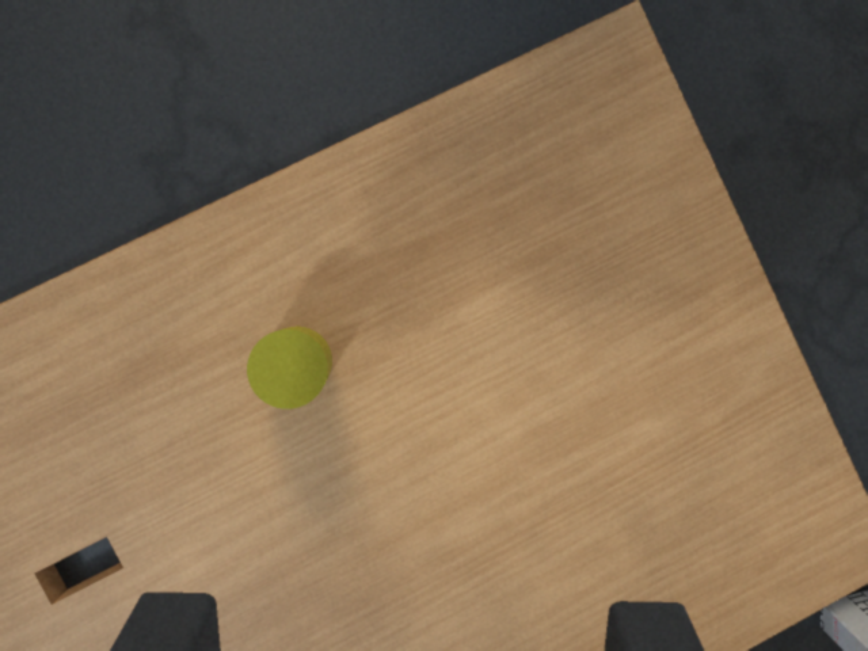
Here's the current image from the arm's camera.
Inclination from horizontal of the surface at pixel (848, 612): 77 degrees
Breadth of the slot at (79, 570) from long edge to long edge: 0.9 cm
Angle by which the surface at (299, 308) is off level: 0 degrees
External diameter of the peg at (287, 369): 1.7 cm
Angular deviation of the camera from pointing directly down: 6 degrees
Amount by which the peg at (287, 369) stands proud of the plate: 2.5 cm
